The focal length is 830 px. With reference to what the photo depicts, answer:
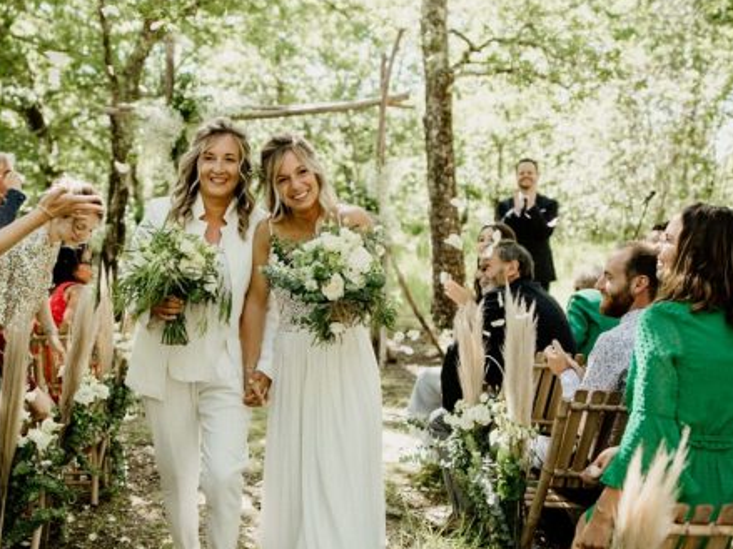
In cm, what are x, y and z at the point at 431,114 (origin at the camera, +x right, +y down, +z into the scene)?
(81, -207, 1101)

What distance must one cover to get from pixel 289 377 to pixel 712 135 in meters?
23.3

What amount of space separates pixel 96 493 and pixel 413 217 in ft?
80.6

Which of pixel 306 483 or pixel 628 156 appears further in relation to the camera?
pixel 628 156

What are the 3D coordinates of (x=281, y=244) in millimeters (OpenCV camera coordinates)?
(-464, -162, 4465)

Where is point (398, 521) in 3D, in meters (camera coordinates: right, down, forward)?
(0.23, 1.81, 6.07)

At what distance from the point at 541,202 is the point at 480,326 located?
18.8ft

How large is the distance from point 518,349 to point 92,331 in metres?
2.72

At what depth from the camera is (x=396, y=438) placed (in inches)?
326

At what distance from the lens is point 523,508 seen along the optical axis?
15.4ft

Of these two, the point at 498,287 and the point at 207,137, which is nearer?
the point at 207,137

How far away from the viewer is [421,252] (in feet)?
87.3

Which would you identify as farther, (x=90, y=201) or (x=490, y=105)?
(x=490, y=105)

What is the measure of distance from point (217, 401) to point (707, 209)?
2.49 meters

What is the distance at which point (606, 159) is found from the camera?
69.2 feet

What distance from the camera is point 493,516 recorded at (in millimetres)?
4727

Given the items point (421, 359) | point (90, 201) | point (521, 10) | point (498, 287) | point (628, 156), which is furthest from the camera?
point (628, 156)

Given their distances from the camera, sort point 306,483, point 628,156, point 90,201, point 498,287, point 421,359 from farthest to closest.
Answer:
point 628,156 > point 421,359 > point 498,287 > point 306,483 > point 90,201

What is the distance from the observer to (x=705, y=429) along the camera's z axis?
365cm

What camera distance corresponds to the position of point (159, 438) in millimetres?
4346

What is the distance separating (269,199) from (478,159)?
2717 cm

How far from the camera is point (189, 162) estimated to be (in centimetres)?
458

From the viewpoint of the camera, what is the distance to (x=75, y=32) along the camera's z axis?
1708cm
